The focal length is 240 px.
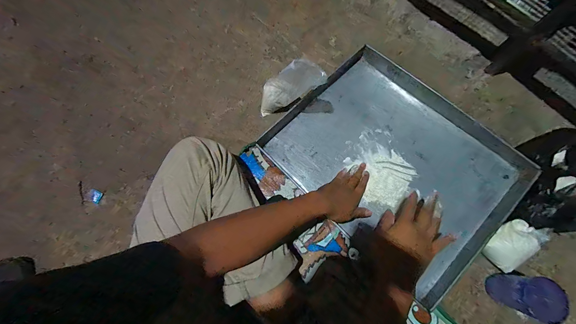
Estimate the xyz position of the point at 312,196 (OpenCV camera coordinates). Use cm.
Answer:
(4.8, 6.8, 47.4)

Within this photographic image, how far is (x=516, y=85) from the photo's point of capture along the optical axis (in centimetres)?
66.1

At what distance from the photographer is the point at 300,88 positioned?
588 millimetres

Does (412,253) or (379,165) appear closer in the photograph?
(412,253)

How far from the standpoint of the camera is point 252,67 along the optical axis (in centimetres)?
72.0

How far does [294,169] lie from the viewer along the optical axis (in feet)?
1.999

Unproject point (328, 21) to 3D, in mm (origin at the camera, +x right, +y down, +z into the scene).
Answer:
(125, -437, 757)

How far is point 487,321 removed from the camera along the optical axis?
499 millimetres

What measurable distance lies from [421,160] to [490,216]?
0.184 metres

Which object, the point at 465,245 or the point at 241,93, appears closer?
the point at 465,245

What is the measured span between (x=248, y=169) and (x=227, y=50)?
0.379 metres

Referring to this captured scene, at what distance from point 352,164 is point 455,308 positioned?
1.224 feet

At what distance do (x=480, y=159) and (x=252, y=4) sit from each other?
780 millimetres

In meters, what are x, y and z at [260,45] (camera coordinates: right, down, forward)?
(-0.084, -0.352, 0.731)

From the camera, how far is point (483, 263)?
0.529m

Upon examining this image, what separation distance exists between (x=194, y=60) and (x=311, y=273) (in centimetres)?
65.1

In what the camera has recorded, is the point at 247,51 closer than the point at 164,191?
No

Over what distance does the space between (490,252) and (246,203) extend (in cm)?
53.1

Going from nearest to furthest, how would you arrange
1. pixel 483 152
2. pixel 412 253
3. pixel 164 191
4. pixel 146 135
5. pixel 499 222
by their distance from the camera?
1. pixel 412 253
2. pixel 164 191
3. pixel 499 222
4. pixel 483 152
5. pixel 146 135

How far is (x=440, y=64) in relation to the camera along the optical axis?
0.682 meters

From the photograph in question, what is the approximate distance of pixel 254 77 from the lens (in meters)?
0.713

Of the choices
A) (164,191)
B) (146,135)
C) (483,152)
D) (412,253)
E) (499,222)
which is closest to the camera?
(412,253)

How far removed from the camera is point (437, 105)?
62.9cm
